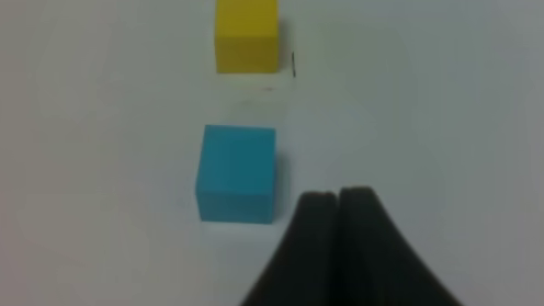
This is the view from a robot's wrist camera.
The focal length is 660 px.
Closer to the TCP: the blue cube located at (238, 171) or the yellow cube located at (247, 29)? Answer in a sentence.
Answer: Closer one's the blue cube.
